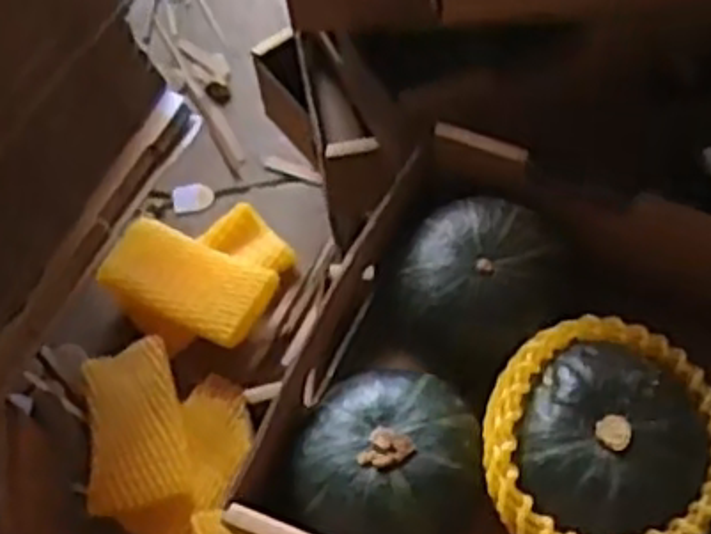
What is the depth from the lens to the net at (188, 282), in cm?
73.2
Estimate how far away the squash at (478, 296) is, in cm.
50.9
